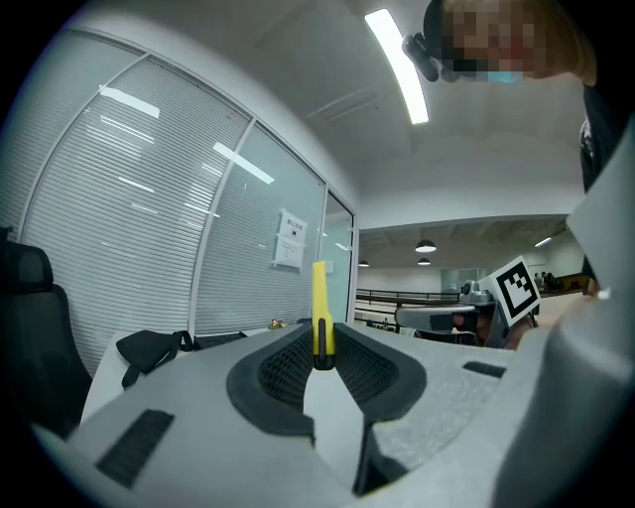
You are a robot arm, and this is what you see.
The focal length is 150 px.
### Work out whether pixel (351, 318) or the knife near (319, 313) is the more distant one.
Pixel (351, 318)

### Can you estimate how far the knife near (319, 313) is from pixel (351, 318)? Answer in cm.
About 233.6 centimeters

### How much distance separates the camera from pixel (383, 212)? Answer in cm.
About 233.1 centimeters

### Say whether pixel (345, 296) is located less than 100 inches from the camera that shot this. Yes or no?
Yes

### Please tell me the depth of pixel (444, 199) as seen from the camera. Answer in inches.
About 69.3 inches

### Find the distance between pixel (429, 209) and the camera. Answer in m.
About 1.893 meters

